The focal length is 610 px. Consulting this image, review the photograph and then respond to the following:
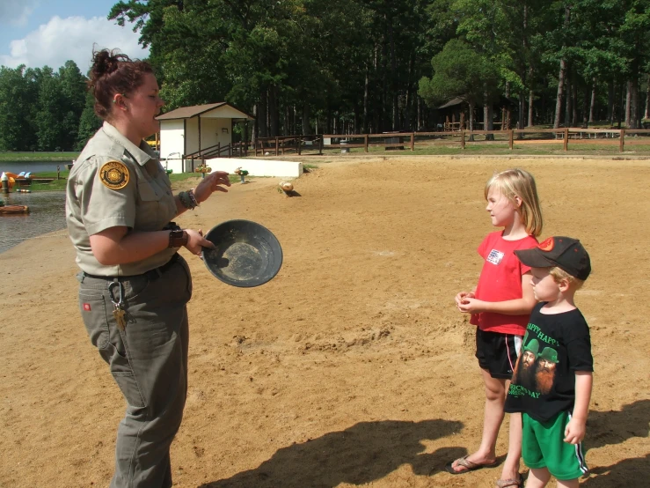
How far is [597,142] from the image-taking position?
23.4 meters

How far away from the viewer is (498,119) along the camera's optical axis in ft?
211

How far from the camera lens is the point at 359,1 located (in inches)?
1923

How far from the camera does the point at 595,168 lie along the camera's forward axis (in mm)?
17844

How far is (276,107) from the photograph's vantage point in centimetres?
4328

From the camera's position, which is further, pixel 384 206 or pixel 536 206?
pixel 384 206

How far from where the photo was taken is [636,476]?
120 inches

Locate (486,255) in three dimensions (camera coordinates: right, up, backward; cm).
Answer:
(81, -6, -304)

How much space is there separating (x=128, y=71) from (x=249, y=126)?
6532cm

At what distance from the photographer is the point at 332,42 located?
4425 centimetres

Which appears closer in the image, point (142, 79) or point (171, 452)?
point (142, 79)

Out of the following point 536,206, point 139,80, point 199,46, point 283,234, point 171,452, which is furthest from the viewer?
point 199,46

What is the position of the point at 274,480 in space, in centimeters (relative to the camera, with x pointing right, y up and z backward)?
(-27, -125, -321)

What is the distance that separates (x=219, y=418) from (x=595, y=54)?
3614 cm

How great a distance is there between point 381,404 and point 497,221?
169cm

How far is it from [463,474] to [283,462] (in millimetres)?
981

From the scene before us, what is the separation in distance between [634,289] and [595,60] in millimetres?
31725

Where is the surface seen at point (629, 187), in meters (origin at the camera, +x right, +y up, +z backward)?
(7.61, 1.42, -15.13)

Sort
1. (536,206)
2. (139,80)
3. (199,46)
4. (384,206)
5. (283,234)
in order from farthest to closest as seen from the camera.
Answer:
1. (199,46)
2. (384,206)
3. (283,234)
4. (536,206)
5. (139,80)

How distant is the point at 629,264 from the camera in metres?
8.00

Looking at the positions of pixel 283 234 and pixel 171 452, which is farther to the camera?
pixel 283 234

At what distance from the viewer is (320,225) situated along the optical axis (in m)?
12.8

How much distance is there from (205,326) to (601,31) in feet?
120
